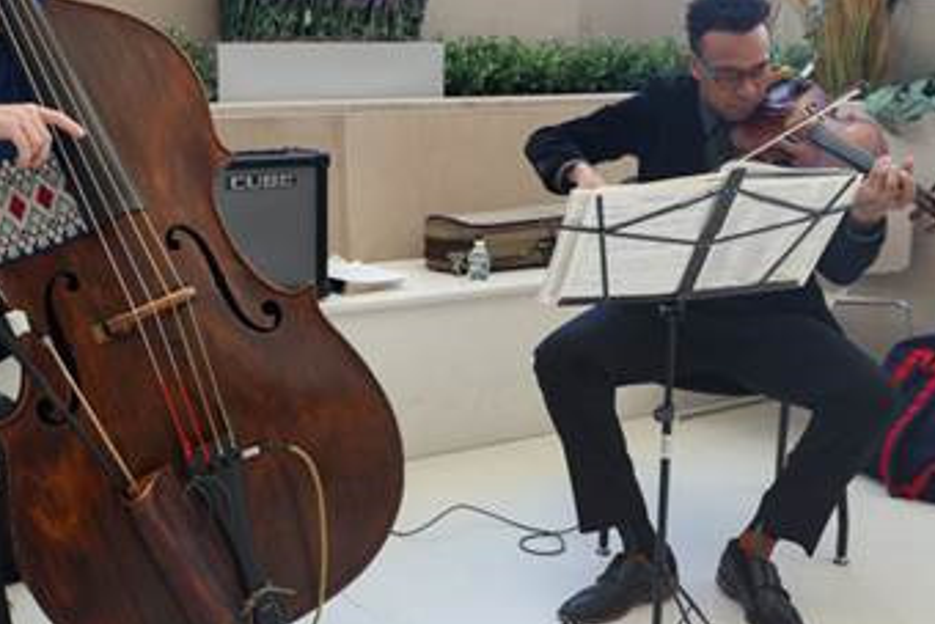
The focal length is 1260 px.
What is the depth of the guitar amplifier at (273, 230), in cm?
301.4
